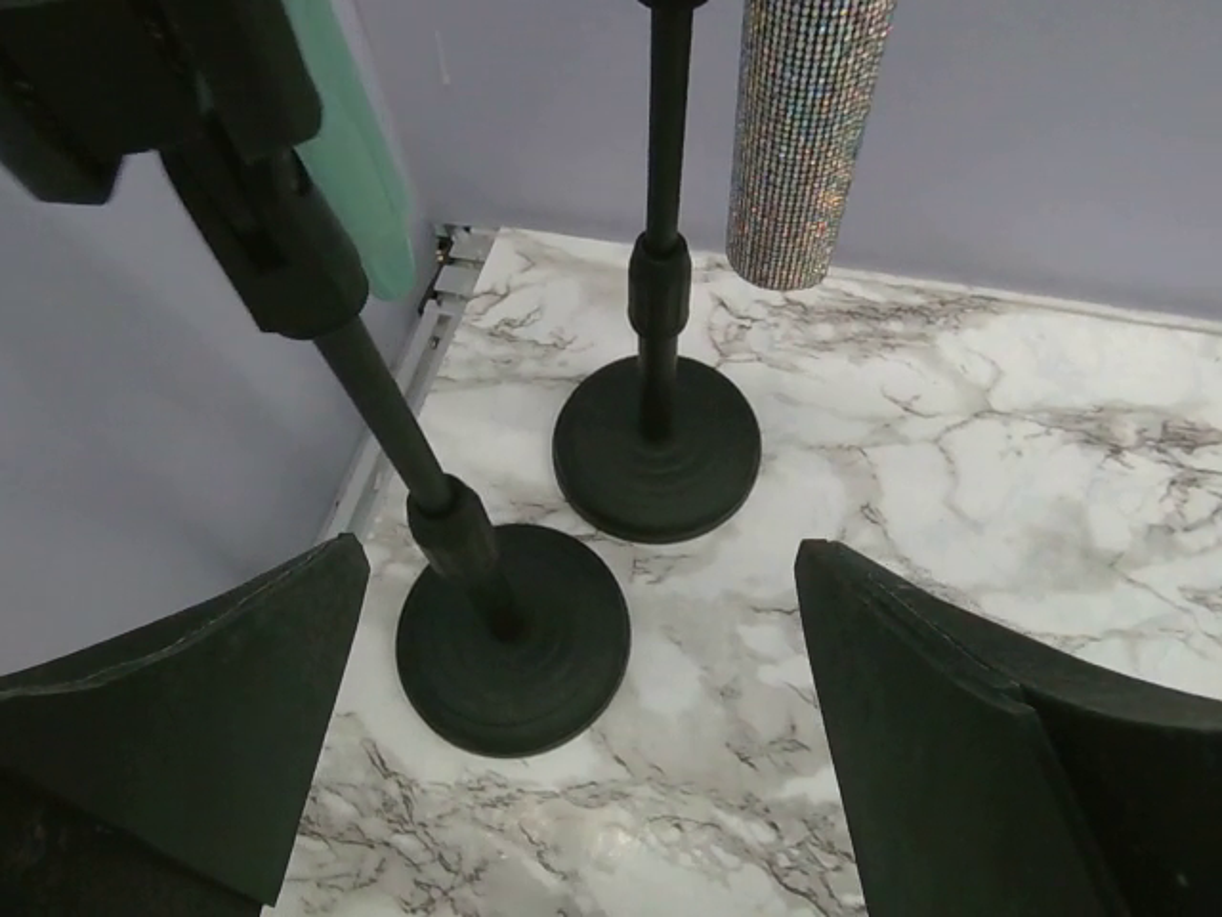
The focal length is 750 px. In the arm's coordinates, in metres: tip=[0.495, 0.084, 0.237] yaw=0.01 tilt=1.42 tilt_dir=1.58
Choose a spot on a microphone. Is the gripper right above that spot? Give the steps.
Microphone: at (812, 52)
Going straight down, the gripper lands at: (614, 760)
Gap right in the picture ≈ 0.058 m
Gap up in the picture ≈ 0.130 m
Picture right, in the arm's axes = (cos(yaw), sin(yaw)) = (cos(0.01), sin(0.01)) = (1.000, 0.010)
Picture up, in the arm's axes = (-sin(yaw), cos(yaw)) = (-0.010, 1.000)
Move = gap right × picture right + gap up × picture up = 0.058 × (1.000, 0.010) + 0.130 × (-0.010, 1.000) = (0.057, 0.131) m
Target = tip + move = (0.495, 0.084) + (0.057, 0.131) = (0.552, 0.215) m
Length of the move = √(0.057² + 0.131²) = 0.143 m
Lined up (within 0.02 m)? 0.143 ≥ 0.02, so no
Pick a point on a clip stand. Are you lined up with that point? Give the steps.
Clip stand: at (655, 444)
Going straight down, the gripper lands at: (614, 760)
Gap right in the picture ≈ 0.022 m
Gap up in the picture ≈ 0.149 m
Picture right, in the arm's axes = (cos(yaw), sin(yaw)) = (cos(0.01), sin(0.01)) = (1.000, 0.010)
Picture up, in the arm's axes = (-sin(yaw), cos(yaw)) = (-0.010, 1.000)
Move = gap right × picture right + gap up × picture up = 0.022 × (1.000, 0.010) + 0.149 × (-0.010, 1.000) = (0.021, 0.149) m
Target = tip + move = (0.495, 0.084) + (0.021, 0.149) = (0.516, 0.233) m
Length of the move = √(0.021² + 0.149²) = 0.150 m
Lined up (within 0.02 m)? 0.150 ≥ 0.02, so no
